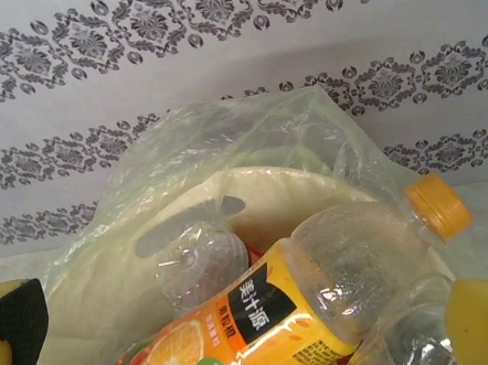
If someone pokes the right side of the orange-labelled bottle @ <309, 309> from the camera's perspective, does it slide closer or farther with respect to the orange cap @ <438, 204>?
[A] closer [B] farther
B
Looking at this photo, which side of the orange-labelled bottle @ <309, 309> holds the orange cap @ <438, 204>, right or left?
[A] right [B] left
A
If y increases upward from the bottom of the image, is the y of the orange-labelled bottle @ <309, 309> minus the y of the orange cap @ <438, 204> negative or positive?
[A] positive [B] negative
B
